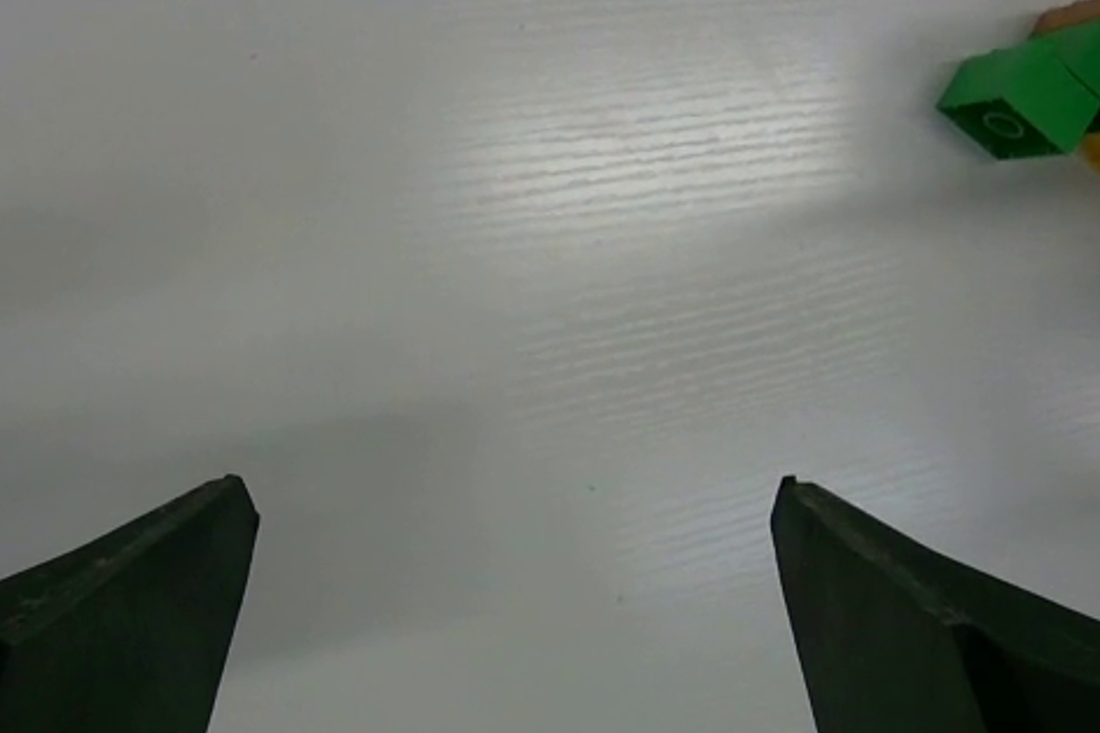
Looking at the picture, what's the actual width of the green brick seen at (1017, 99)?
=> about 1.7 inches
For this image, determine the depth of the green brick seen at (1017, 99).
=> about 10.7 inches
